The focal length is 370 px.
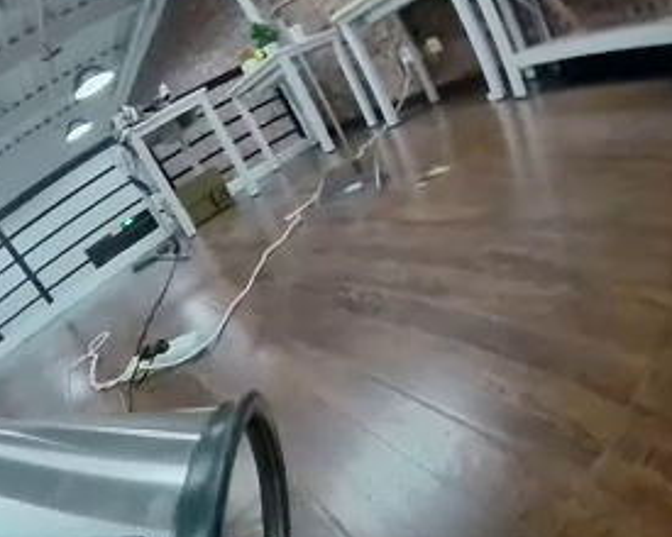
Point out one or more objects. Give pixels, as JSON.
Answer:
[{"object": "black ring", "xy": [184, 535]}]

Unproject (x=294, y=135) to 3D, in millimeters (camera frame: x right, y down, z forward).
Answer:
(-355, -1327, 3763)

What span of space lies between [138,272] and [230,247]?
947mm

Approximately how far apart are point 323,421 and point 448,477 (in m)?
0.169

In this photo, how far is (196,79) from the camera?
4.578 meters

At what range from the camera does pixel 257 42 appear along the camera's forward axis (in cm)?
256.3

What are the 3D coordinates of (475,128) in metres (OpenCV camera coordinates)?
(0.559, -0.548, 1.537)

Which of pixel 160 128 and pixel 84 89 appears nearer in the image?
pixel 160 128

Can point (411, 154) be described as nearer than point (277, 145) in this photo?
Yes

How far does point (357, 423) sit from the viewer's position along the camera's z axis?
423 mm

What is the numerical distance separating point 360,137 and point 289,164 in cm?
75.4

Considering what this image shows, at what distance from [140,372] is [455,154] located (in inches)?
45.63

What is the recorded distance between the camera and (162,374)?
700mm

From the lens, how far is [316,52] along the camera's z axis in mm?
3246

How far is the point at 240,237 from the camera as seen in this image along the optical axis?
153.9 cm

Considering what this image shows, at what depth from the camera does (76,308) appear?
81.23 inches

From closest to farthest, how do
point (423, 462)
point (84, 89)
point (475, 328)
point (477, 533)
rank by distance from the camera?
1. point (477, 533)
2. point (423, 462)
3. point (475, 328)
4. point (84, 89)

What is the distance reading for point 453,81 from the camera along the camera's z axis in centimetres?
263.6
